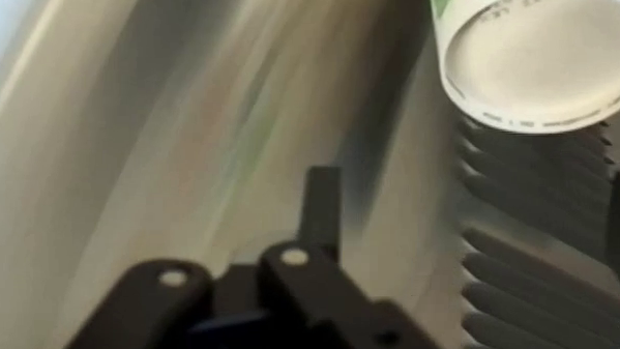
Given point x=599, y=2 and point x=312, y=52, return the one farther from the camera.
Point x=312, y=52

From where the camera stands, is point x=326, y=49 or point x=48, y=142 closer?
Point x=48, y=142

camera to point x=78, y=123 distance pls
Approx. 23.8 cm

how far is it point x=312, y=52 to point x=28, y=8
Approx. 11.9 cm

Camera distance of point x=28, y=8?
Approx. 23.2 cm

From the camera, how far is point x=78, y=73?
Approx. 24.2 cm

